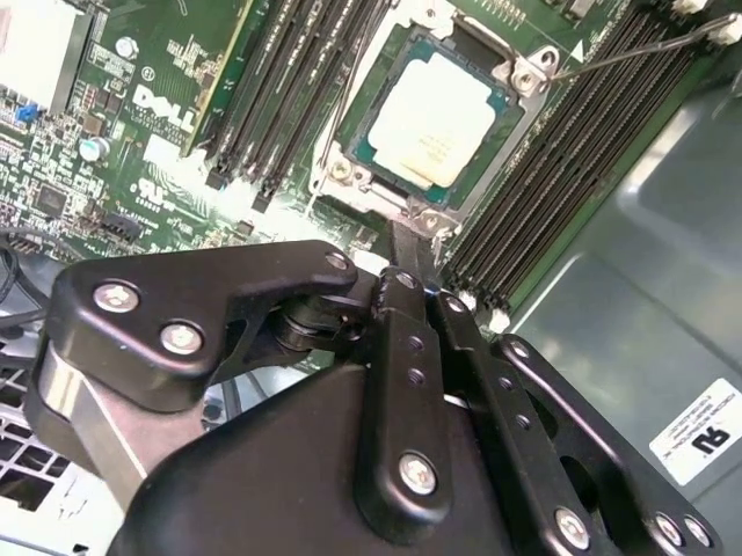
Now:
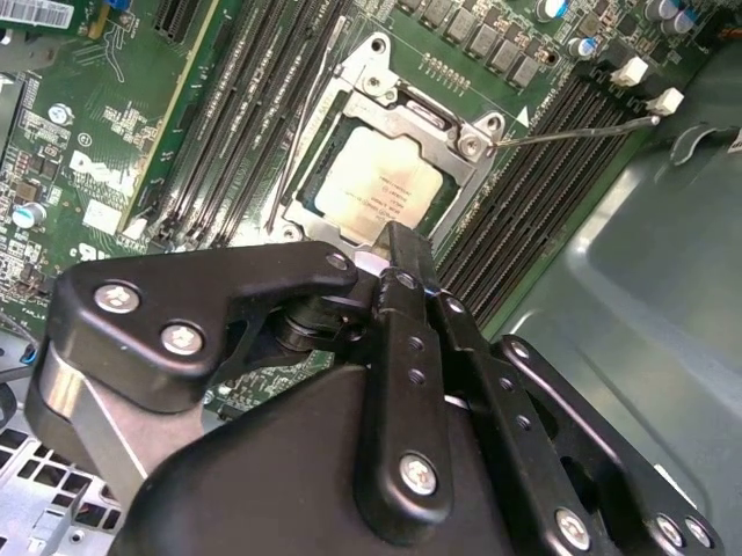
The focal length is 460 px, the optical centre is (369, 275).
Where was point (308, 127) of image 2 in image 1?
[363, 63]
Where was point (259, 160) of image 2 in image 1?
[314, 95]
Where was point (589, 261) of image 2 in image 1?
[641, 202]
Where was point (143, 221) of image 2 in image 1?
[203, 152]
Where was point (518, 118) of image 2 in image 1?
[573, 53]
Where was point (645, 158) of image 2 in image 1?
[701, 96]
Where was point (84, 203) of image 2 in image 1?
[145, 138]
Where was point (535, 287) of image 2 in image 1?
[582, 231]
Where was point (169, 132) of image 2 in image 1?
[233, 60]
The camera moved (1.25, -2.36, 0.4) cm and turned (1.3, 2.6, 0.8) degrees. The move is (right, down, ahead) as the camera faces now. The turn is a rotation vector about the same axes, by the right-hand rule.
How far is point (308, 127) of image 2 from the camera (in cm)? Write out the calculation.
Same point in image 1: (363, 63)
Lens distortion: small
With the camera's turn undone = (363, 63) rotated by (-1.3, -2.6, -0.8) degrees = (339, 75)
Shift in y = 75 − 127 = -52 px
Pixels from centre = 75 − 275 = -200 px
Depth = (focal length × move down − pixels from centre × move ahead) ÷ shift = (460 × (-2.36) − (-200) × 0.4) ÷ (-52) = (-1085.6 − (-80)) ÷ (-52) = -1005.6 ÷ (-52) = 19.3 cm
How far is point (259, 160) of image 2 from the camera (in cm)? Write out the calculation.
Same point in image 1: (314, 95)
Lens distortion: small
With the camera's turn undone = (314, 95) rotated by (-1.3, -2.6, -0.8) degrees = (291, 107)
Shift in y = 107 − 160 = -53 px
Pixels from centre = 107 − 275 = -168 px
Depth = (focal length × move down − pixels from centre × move ahead) ÷ shift = (460 × (-2.36) − (-168) × 0.4) ÷ (-53) = (-1085.6 − (-67.2)) ÷ (-53) = -1018.4 ÷ (-53) = 19.2 cm
